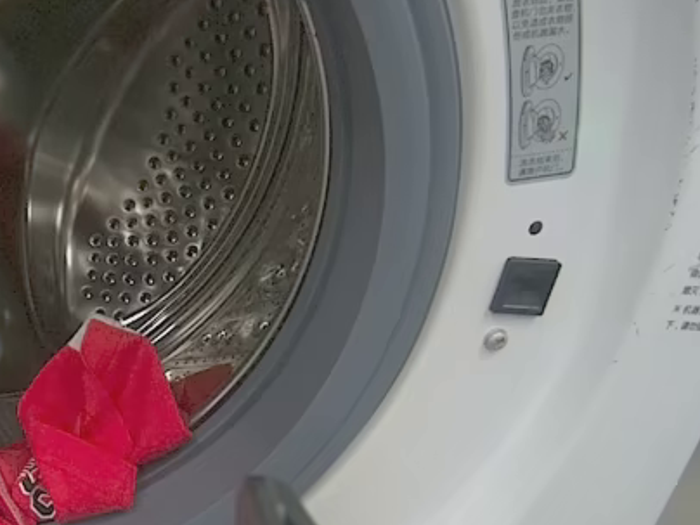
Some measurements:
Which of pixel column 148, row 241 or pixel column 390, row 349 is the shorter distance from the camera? pixel column 390, row 349
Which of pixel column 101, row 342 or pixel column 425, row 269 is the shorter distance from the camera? pixel column 425, row 269
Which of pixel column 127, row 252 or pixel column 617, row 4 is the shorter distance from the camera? pixel column 617, row 4
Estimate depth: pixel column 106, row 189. around 60 cm
